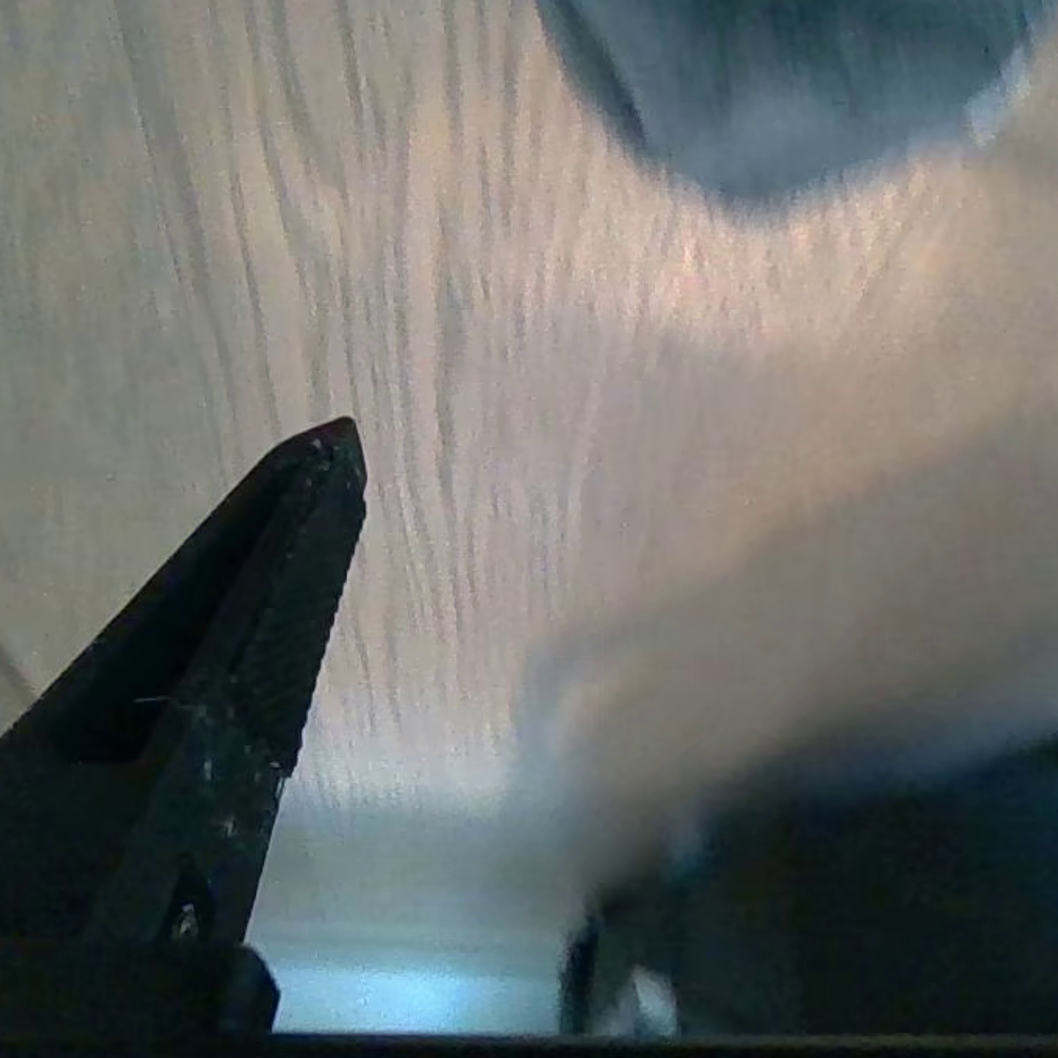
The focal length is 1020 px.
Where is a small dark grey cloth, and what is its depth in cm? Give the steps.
Position in the image: (777, 55)
Edge pixels: (568, 67), (1011, 67)
Apparent size = 1011 - 568 = 443 px
Physical size ≈ 9.3 cm
Depth = focal length · physical size / apparent size = 1020 · 9.3 / 443 = 21.4 cm
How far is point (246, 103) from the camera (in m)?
0.23
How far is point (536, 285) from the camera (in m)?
0.28
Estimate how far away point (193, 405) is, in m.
0.31
